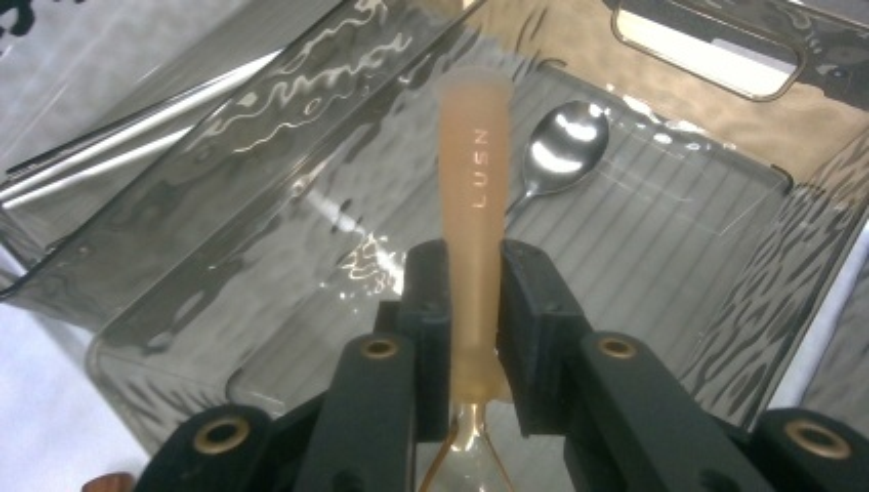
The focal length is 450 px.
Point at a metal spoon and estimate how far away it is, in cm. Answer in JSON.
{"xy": [562, 144], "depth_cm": 21.4}
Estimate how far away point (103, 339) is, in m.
0.13
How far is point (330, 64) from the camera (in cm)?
20.0
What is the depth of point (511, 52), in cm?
23.2
